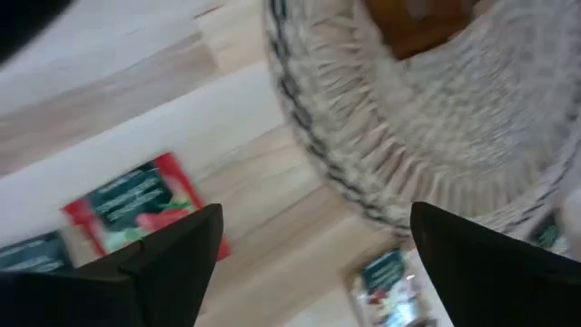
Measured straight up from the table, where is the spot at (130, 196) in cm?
0.0

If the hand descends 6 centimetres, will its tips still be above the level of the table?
yep

